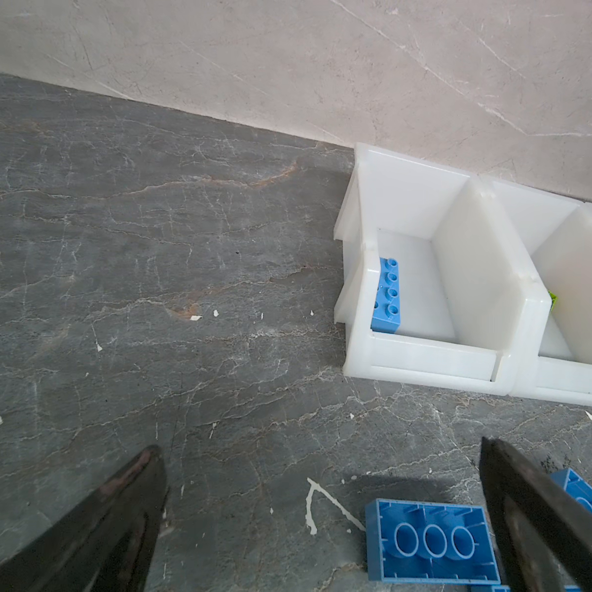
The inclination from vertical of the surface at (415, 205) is 0 degrees.
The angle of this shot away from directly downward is 38 degrees.
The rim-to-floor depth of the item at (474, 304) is 0.075 meters.
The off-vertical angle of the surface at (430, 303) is 90 degrees.
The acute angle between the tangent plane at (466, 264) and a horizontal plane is 89 degrees.
